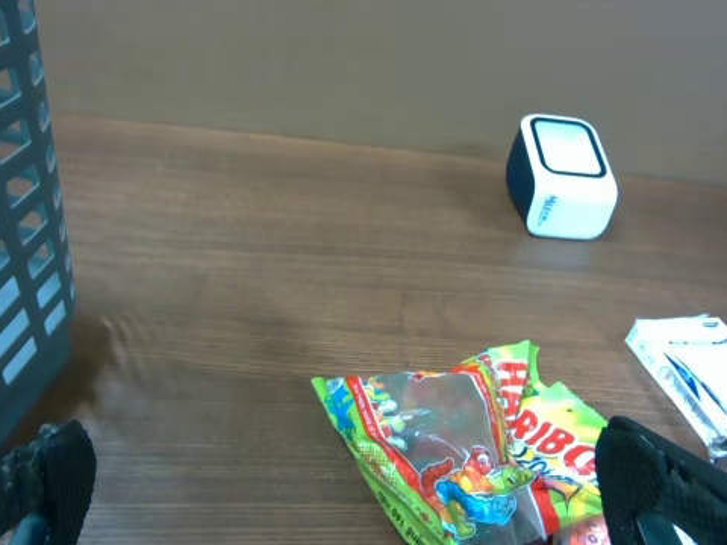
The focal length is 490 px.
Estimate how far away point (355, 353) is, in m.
0.363
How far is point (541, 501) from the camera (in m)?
0.251
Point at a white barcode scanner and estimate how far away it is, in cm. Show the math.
Position in the image: (561, 179)
Opposite edges: (506, 172), (613, 180)
Size in pixels = √((613 − 506)² + (180 − 172)²) = 107 px
True size ≈ 11.0 cm
Distance from the camera = focal length × true size / size in pixels = 490 × 11.0 / 107 = 50.4 cm
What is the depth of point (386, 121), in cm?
61.6
